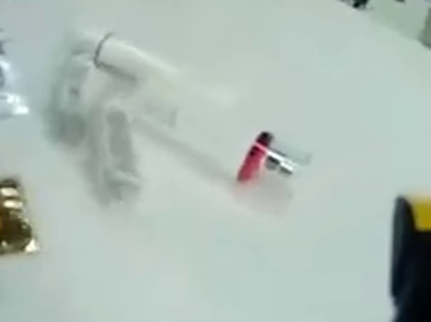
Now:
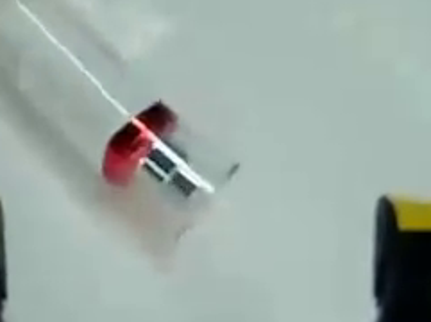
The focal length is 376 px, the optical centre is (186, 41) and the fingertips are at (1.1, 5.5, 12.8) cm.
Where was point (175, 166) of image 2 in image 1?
[280, 162]
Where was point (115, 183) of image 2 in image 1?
[247, 180]
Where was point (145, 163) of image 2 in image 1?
[265, 163]
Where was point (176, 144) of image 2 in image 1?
[277, 149]
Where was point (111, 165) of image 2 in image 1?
[245, 171]
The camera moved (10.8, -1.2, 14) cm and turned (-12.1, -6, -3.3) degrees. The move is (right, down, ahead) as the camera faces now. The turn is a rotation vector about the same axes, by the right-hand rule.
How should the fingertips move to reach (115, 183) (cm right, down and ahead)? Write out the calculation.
In image 1: (247, 180)
Lens distortion: noticeable, but triangulation still works here
With the camera's turn undone = (247, 180) rotated by (12.1, 6, 3.3) degrees = (278, 101)
Shift in x = 278 - 115 = 163 px
Pixels from centre = 278 - 186 = 92 px
Depth = (focal length * move right - pixels from centre * move ahead) / shift = (376 * 10.8 - 92 * 14) / 163 = (4060.8 - 1288) / 163 = 2772.8 / 163 = 17.0 cm
Right of the camera ≈ -3.4 cm
Down from the camera ≈ 6.8 cm
Offset = (right, down, depth) - fingertips = (-3.4, 6.8, 17.0) - (1.1, 5.5, 12.8) = (-4.5, 1.3, 4.2) cm
Would the fingertips close on that exact spot? no
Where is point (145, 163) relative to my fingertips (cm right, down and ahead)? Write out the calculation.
In image 1: (265, 163)
Lens distortion: small
With the camera's turn undone = (265, 163) rotated by (12.1, 6, 3.3) degrees = (298, 87)
Shift in x = 298 - 145 = 153 px
Pixels from centre = 298 - 186 = 112 px
Depth = (focal length * move right - pixels from centre * move ahead) / shift = (376 * 10.8 - 112 * 14) / 153 = (4060.8 - 1568) / 153 = 2492.8 / 153 = 16.3 cm
Right of the camera ≈ -1.8 cm
Down from the camera ≈ 5.5 cm
Offset = (right, down, depth) - fingertips = (-1.8, 5.5, 16.3) - (1.1, 5.5, 12.8) = (-2.9, 0.0, 3.5) cm
Would the fingertips close on that exact spot? no
